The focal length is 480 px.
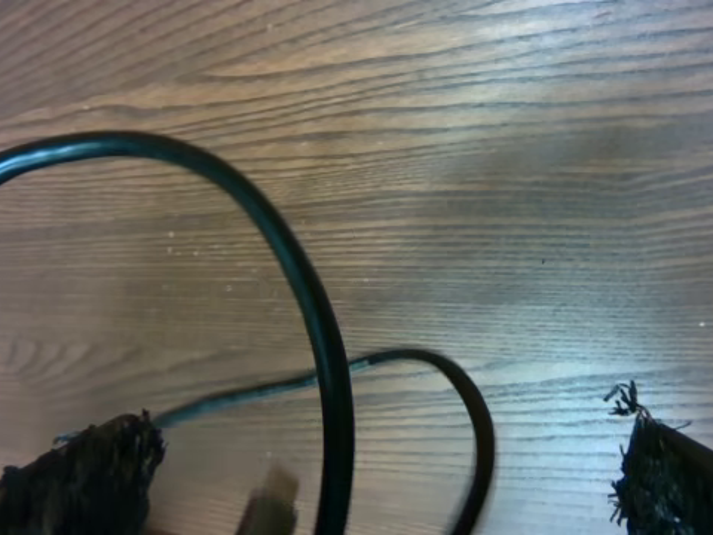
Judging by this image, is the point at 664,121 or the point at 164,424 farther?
the point at 164,424

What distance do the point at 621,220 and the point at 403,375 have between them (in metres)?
0.139

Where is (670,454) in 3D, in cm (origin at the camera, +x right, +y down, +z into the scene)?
(5.3, 3.2, 7.7)

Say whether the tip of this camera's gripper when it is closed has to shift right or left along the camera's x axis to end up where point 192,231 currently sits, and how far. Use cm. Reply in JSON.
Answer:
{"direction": "left", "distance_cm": 10.5}

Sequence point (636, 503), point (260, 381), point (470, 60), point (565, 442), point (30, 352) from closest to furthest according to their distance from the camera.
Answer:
point (636, 503) → point (470, 60) → point (565, 442) → point (260, 381) → point (30, 352)

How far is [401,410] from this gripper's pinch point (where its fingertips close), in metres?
0.192

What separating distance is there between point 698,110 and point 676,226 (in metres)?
0.046

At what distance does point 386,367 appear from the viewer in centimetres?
27.3

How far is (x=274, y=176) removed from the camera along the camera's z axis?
0.259 meters

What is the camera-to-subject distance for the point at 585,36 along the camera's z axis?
179mm

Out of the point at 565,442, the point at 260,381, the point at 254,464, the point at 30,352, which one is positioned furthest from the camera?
the point at 30,352

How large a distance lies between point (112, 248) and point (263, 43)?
6.99 inches

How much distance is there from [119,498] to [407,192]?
0.177 metres

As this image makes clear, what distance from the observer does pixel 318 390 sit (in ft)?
0.985

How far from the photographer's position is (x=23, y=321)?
15.85 inches

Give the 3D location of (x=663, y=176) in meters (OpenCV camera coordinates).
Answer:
(0.124, -0.037, 0.184)

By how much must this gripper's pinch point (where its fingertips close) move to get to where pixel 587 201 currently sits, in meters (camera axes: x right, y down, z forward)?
(0.092, -0.063, 0.104)

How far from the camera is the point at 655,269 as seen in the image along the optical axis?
0.197m

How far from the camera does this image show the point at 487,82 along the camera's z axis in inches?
7.86

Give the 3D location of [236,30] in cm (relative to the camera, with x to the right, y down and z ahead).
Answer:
(-5.8, -11.6, 23.9)

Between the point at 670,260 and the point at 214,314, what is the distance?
254mm

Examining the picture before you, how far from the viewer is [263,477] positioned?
0.351 m

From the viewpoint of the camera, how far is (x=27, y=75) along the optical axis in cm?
30.6

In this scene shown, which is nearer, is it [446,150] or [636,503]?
[636,503]

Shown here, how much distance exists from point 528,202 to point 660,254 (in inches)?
2.34

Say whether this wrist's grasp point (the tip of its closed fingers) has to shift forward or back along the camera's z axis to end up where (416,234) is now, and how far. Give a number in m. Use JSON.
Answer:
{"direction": "forward", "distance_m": 0.143}
